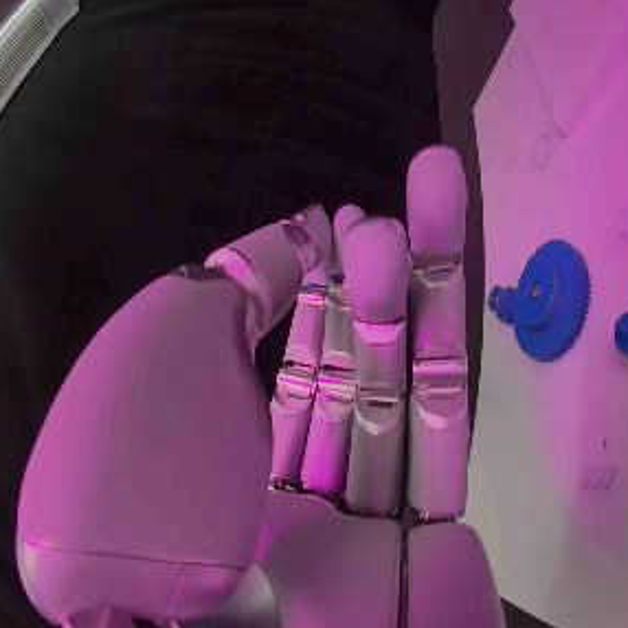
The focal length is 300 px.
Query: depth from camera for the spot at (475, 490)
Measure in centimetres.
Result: 20.1
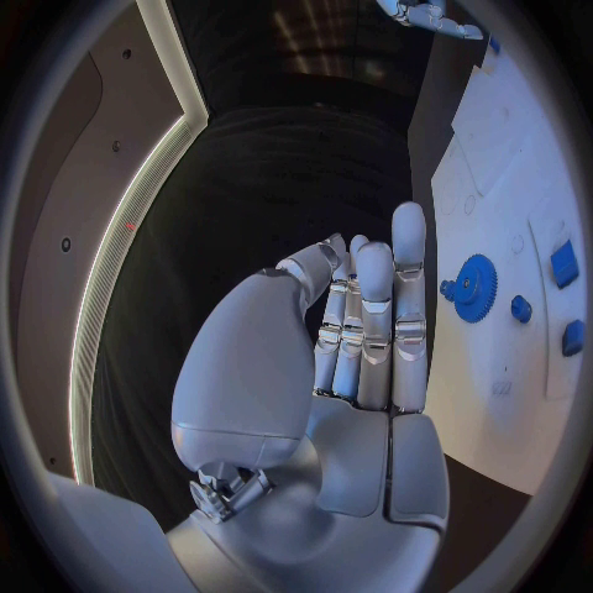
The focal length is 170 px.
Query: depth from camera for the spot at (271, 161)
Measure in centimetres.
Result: 77.6
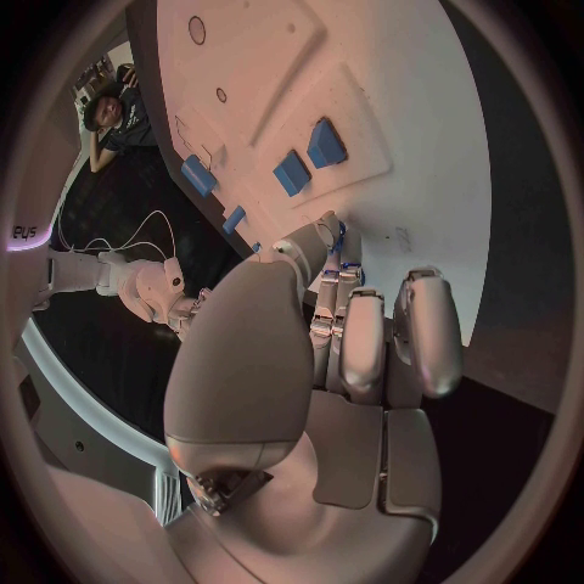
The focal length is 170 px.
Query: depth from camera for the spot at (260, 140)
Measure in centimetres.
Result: 12.5
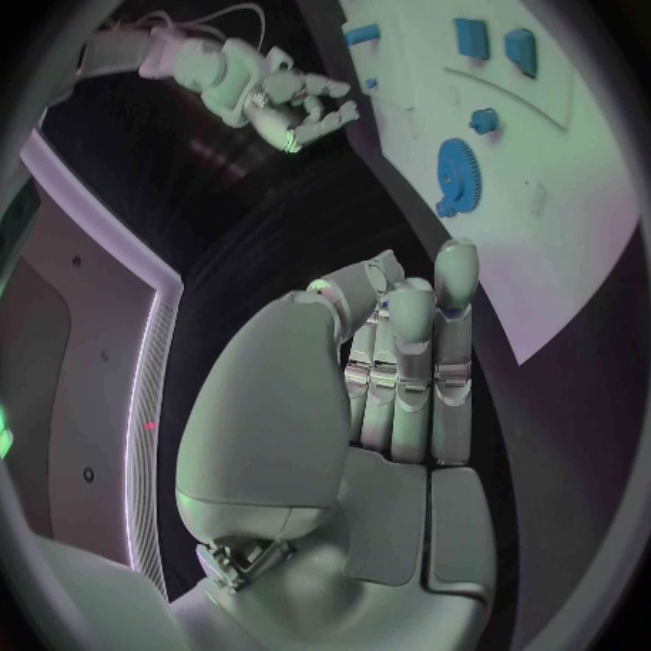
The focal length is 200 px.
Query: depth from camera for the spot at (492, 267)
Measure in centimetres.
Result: 15.0
